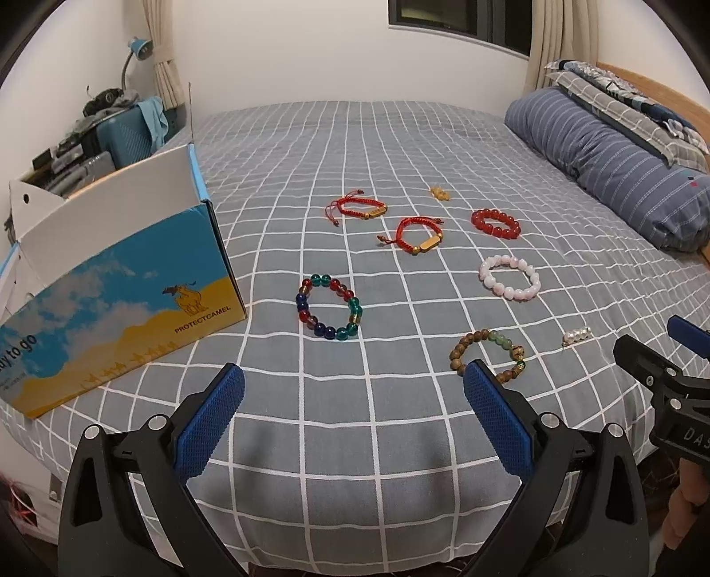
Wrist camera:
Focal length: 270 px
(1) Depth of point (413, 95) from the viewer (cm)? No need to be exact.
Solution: 96 centimeters
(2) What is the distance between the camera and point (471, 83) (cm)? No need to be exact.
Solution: 88 centimeters
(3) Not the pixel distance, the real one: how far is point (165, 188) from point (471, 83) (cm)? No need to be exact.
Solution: 128 centimeters
